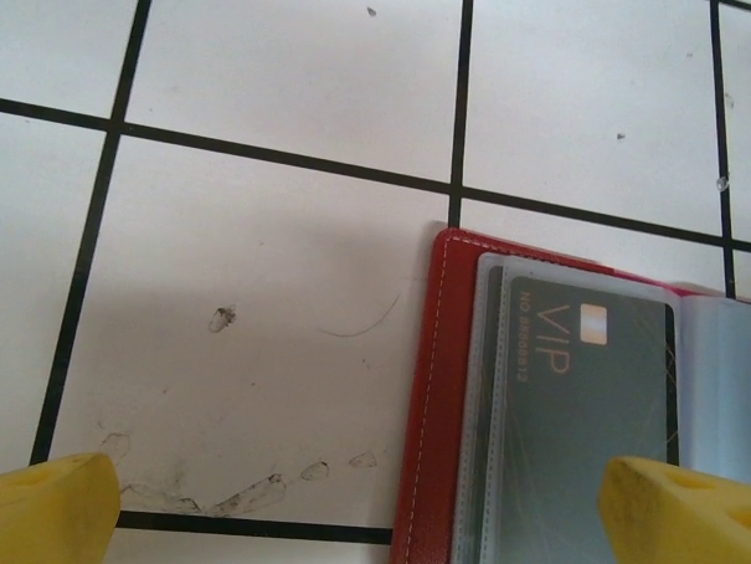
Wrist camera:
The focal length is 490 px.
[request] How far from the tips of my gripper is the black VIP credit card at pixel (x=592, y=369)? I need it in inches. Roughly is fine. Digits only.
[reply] 3
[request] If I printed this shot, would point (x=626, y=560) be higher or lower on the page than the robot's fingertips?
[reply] lower
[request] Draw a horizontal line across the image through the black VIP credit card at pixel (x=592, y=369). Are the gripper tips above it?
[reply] no
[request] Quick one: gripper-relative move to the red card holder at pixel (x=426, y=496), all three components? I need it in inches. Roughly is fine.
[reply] right: 1, down: 1 and forward: 1
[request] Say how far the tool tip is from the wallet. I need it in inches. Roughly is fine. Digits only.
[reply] 3
